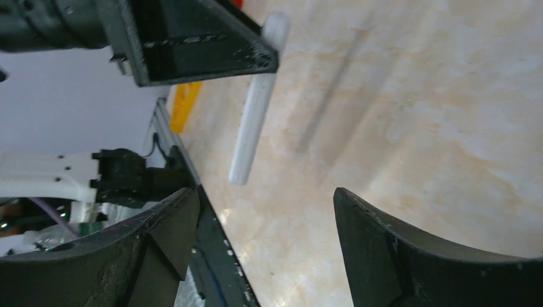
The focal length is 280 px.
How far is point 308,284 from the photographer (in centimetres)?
26.9

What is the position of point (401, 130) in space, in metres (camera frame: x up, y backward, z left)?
(0.019, -0.216, -0.101)

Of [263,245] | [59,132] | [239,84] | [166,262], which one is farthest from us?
[59,132]

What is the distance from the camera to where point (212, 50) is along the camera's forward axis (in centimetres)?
16.8

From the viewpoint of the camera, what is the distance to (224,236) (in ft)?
1.309

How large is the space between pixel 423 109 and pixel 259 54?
12.8 cm

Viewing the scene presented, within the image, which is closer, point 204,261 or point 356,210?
point 356,210

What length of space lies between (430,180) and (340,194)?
97 mm

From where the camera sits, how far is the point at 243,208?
37.1 cm

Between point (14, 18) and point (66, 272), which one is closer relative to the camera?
point (66, 272)

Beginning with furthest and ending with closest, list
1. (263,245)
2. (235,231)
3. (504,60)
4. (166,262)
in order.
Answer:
(235,231)
(263,245)
(504,60)
(166,262)

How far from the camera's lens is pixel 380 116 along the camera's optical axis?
0.759 ft

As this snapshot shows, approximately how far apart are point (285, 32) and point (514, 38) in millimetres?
139

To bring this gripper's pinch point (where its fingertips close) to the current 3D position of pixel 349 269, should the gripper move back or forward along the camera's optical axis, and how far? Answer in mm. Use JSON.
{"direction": "back", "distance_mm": 28}

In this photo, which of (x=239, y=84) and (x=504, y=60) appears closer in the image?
(x=504, y=60)

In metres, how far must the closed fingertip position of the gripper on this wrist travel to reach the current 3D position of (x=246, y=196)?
0.224

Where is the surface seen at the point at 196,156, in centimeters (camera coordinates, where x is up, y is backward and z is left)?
(-0.2, -50.5, 13.7)

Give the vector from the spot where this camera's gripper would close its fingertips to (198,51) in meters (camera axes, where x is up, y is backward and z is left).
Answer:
(0.083, -0.018, 0.040)

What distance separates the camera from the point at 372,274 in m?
0.094

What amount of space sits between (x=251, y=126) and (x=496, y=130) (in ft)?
0.512

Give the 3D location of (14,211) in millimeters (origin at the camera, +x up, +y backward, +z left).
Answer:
(-104, -508, 477)

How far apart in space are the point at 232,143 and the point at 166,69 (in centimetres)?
24.4

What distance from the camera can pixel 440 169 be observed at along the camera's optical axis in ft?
0.625

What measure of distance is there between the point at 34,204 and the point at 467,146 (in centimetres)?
67.5

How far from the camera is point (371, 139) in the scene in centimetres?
23.5

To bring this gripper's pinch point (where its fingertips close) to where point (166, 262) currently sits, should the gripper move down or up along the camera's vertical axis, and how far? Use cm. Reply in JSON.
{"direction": "down", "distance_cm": 2.0}

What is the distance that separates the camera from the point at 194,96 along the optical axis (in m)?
0.537
